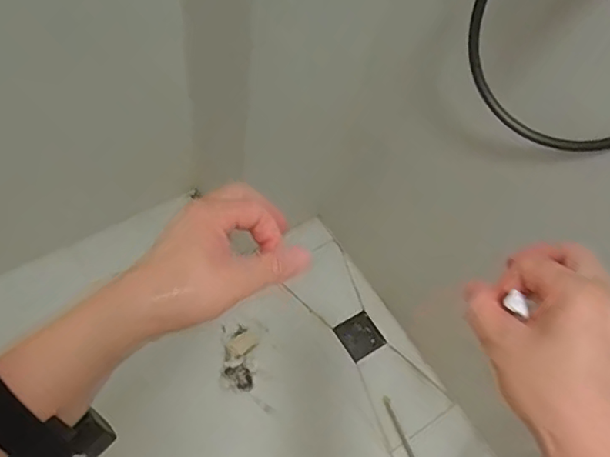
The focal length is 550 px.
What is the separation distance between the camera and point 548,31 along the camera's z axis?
677 millimetres

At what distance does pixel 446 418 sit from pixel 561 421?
117.8 cm

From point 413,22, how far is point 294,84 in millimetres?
307

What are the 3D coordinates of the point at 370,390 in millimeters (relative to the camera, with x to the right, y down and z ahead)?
(165, 407, 1384)

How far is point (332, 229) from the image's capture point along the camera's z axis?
5.231ft

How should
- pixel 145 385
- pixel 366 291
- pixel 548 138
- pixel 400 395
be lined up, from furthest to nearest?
pixel 366 291 → pixel 400 395 → pixel 145 385 → pixel 548 138

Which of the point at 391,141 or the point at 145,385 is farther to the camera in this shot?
the point at 391,141

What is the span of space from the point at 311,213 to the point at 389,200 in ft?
0.73

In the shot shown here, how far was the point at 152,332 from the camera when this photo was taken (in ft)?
1.05

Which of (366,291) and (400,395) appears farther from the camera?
(366,291)

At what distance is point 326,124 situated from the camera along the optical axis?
1430mm

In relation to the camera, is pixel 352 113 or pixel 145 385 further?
pixel 352 113

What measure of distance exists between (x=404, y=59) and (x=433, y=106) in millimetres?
142

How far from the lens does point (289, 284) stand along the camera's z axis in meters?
1.45

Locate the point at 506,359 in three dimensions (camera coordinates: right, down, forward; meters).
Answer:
(0.107, 0.069, 0.292)

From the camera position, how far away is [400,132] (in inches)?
57.11

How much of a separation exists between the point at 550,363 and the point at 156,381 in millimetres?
1116

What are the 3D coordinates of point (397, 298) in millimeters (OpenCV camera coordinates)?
(258, 196, 1533)

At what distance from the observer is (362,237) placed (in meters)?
1.58

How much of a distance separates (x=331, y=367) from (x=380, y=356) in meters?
0.13

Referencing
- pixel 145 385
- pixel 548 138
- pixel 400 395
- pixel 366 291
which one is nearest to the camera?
pixel 548 138

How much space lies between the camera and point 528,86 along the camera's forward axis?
71.5 cm

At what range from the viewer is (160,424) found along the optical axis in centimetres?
124.6
